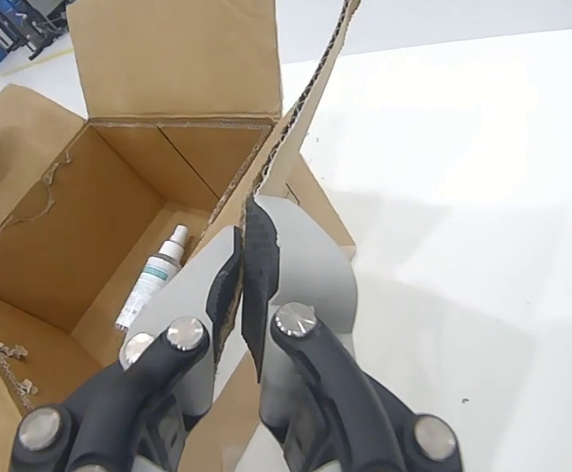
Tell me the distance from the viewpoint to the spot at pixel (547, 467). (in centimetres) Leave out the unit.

23.4

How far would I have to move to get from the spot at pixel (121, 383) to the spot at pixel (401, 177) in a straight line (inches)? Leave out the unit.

14.3

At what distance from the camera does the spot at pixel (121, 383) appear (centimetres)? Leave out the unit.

7.2

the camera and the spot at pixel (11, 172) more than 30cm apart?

yes

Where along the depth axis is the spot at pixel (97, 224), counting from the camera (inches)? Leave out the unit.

18.6

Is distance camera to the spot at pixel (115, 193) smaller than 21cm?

no

